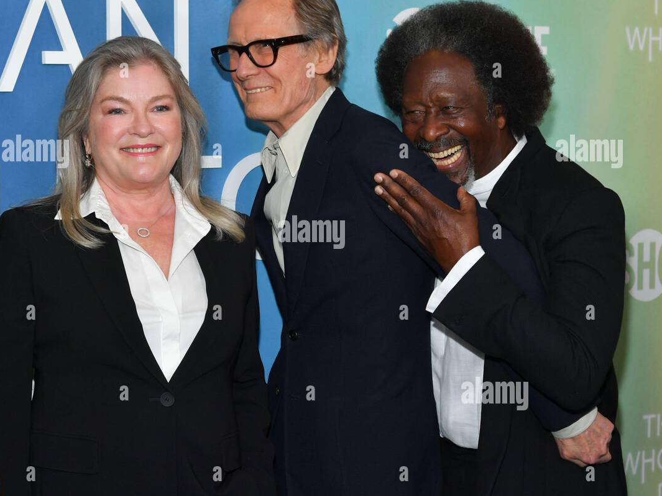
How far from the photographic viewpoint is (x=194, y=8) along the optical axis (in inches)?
136

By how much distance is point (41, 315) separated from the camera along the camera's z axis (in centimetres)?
243

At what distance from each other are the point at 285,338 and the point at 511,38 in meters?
1.28

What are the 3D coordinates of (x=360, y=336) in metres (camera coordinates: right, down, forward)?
(0.09, 0.27, 2.65)

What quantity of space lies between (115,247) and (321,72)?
2.92ft

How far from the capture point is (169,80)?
2.70 meters

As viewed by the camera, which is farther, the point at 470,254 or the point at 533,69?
the point at 533,69

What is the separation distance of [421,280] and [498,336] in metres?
0.39

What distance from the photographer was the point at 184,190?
285cm

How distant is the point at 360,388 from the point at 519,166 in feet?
2.85

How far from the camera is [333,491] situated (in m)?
2.67

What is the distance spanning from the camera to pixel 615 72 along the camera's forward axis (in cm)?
408

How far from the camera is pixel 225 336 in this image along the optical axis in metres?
2.60

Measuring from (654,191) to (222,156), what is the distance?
206 cm

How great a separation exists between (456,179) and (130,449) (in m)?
1.32

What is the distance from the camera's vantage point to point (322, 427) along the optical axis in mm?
2666

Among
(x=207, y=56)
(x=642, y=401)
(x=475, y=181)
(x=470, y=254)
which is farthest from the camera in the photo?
(x=642, y=401)

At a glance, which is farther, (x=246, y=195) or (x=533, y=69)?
(x=246, y=195)

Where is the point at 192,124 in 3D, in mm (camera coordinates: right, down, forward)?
(-447, -399, 2831)

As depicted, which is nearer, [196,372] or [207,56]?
[196,372]

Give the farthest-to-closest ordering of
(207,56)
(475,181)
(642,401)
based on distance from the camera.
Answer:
1. (642,401)
2. (207,56)
3. (475,181)

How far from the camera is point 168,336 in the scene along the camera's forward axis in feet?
8.30

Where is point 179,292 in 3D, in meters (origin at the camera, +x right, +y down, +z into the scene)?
(-0.45, 0.13, 2.60)
